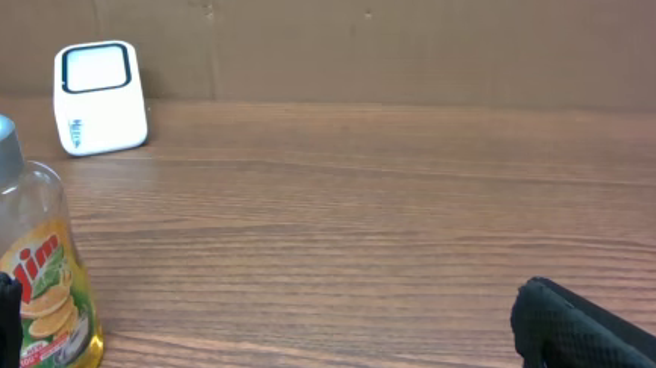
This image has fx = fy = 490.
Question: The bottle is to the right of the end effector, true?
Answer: no

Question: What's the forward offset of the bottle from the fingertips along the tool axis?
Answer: around 11.3 centimeters

